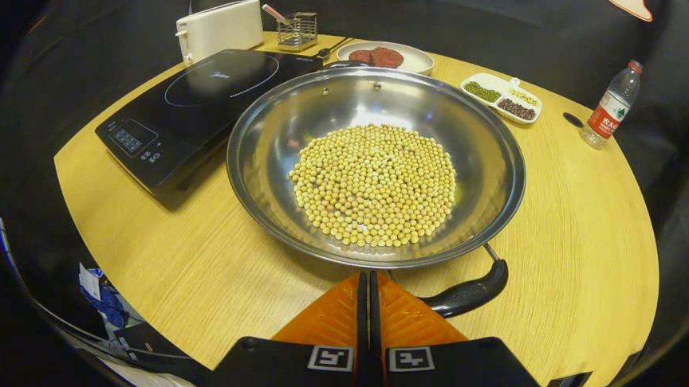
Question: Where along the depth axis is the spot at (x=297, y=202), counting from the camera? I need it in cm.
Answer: about 24.1 cm

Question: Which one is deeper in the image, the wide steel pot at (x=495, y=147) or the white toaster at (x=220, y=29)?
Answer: the white toaster

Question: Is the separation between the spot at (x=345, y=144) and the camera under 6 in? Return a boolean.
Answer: false

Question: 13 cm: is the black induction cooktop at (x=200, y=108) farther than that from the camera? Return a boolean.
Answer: true

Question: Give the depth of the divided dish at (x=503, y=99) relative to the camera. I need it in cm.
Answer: about 40.3 cm

